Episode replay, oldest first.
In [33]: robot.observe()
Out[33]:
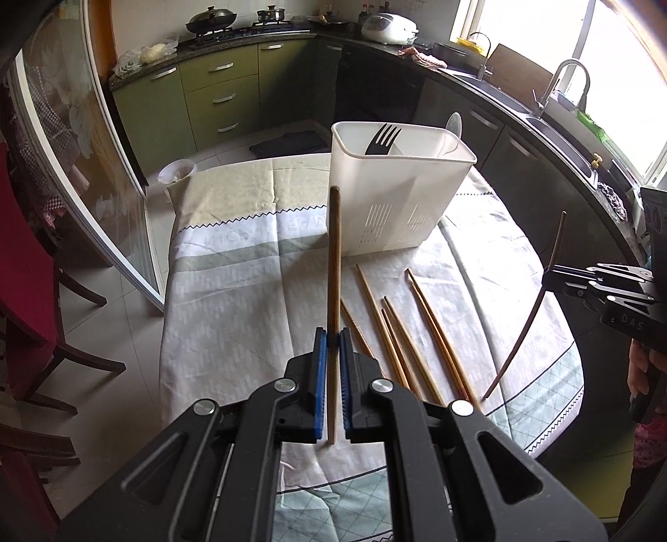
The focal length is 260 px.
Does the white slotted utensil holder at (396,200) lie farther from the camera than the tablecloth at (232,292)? No
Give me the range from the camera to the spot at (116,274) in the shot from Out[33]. 101.4 cm
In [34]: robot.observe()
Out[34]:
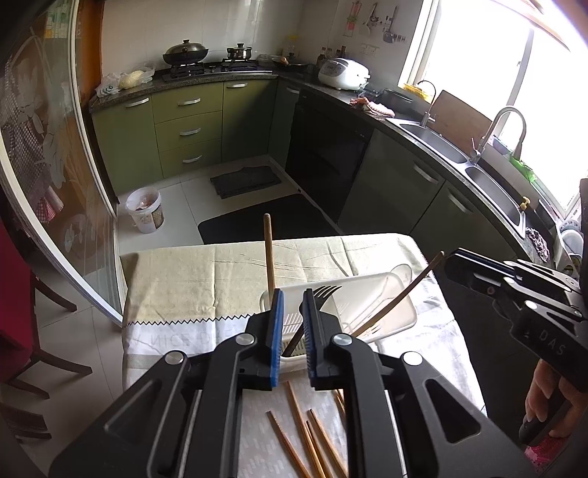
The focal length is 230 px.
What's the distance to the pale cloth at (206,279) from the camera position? 34.9 cm
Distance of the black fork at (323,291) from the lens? 20.4 cm
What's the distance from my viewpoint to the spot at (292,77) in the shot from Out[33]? 130.8 cm
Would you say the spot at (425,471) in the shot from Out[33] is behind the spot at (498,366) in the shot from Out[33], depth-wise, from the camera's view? No
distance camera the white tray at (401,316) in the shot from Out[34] 19.0 cm
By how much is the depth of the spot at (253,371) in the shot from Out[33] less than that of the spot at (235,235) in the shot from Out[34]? 107.2 cm
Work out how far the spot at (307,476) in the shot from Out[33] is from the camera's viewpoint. 19.6 cm
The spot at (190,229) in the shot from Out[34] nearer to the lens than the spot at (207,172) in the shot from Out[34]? Yes
